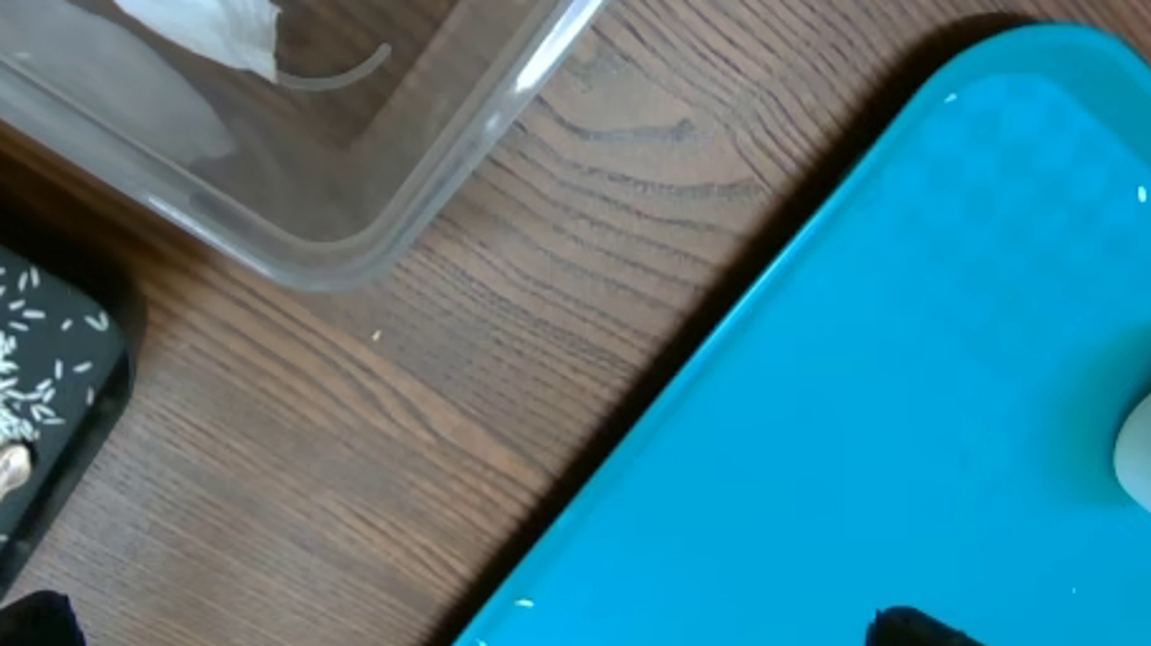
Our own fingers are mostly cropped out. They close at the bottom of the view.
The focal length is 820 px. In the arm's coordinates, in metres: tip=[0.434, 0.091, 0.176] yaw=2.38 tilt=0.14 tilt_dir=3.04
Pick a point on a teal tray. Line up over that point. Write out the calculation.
Teal tray: pixel (856, 470)
Where the gripper would land: (409, 250)
Error right in the image ≈ 0.165 m
Error up in the image ≈ -0.087 m
Image right, in the arm's axes = (cos(yaw), sin(yaw)) = (cos(2.38), sin(2.38)) = (-0.724, 0.690)
Image up, in the arm's axes = (-sin(yaw), cos(yaw)) = (-0.690, -0.724)
Move = error right × image right + error up × image up = 0.165 × (-0.724, 0.690) + (-0.087) × (-0.690, -0.724) = (-0.059, 0.177) m
Goal = tip + move = (0.434, 0.091) + (-0.059, 0.177) = (0.375, 0.268) m
Distance to move = √((-0.059)² + 0.177²) = 0.187 m
Lined up already (within 0.02 m)? 0.187 ≥ 0.02, so no
